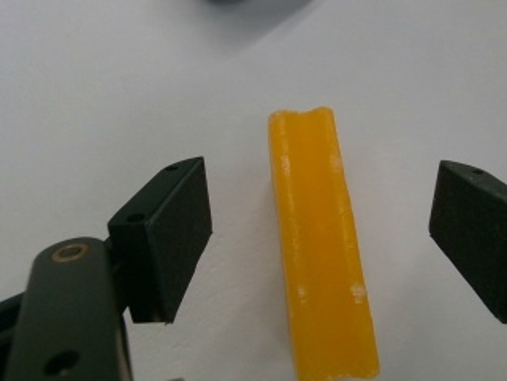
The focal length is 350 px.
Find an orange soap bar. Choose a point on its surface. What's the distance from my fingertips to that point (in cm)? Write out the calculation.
Where the fingertips would meet: pixel (313, 175), depth ≈ 10.8 cm
Orange soap bar: pixel (327, 296), depth ≈ 12.6 cm
Ahead = object depth − fingertip depth = 12.6 − 10.8 = 1.8 cm
Right of the fingertips ≈ 0.6 cm
Down from the fingertips ≈ 4.3 cm
Total distance = √(ahead² + right² + down²) = √(1.8² + 0.6² + 4.3²) = 4.7 cm
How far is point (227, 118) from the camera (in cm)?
22.3
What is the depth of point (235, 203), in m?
0.203
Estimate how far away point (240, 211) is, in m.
0.202
